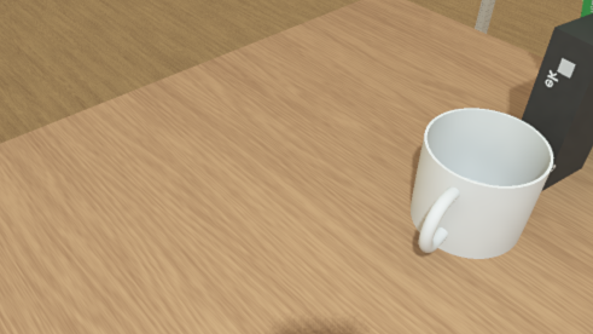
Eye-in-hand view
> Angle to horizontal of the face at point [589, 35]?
1°
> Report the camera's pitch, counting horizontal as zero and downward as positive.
41°
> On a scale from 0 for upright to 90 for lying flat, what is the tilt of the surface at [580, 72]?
0°
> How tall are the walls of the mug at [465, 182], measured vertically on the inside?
7.4 cm
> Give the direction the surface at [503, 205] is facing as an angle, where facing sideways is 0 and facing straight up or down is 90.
0°
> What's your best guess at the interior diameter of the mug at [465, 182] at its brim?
9.1 cm
